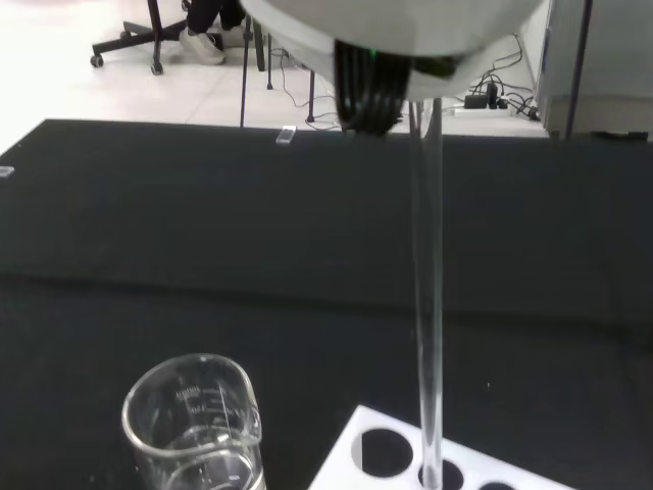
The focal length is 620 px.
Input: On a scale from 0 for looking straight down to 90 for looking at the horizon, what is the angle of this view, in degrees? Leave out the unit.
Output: 54
